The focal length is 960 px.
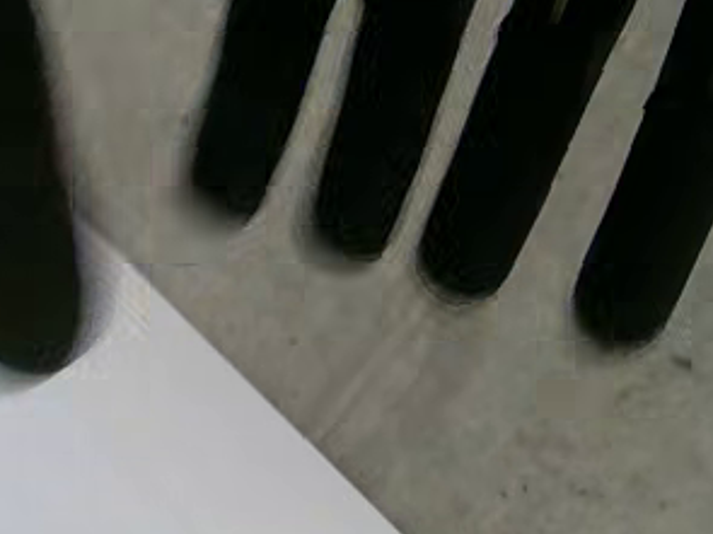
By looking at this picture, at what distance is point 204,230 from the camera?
62.3 centimetres

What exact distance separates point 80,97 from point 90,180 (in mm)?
63

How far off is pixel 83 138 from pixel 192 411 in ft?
0.902

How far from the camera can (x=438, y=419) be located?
532 millimetres

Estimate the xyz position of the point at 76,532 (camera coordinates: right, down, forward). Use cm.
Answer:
(-10.2, 9.7, 33.4)

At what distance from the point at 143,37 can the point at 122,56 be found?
21mm

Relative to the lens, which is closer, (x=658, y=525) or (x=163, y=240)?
(x=658, y=525)

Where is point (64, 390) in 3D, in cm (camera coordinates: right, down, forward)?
(-13.4, 5.7, 42.8)

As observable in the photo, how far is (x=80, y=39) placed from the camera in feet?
2.288

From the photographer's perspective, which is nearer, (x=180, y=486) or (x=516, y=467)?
(x=180, y=486)

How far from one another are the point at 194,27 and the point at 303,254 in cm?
18.2

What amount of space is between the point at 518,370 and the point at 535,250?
0.215 ft

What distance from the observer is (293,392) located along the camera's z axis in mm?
575

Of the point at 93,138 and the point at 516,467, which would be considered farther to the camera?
the point at 93,138

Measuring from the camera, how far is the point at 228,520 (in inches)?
16.29

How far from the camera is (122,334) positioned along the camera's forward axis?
1.753ft

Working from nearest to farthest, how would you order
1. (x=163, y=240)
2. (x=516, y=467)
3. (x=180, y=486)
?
1. (x=180, y=486)
2. (x=516, y=467)
3. (x=163, y=240)

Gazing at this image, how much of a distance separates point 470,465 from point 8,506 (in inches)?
10.64

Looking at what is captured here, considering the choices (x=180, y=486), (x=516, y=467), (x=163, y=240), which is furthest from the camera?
(x=163, y=240)

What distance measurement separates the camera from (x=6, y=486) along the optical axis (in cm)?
33.5

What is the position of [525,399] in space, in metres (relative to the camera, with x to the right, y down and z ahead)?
(0.090, 0.072, 0.511)

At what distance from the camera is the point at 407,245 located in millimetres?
559

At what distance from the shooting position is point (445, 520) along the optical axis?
520 millimetres
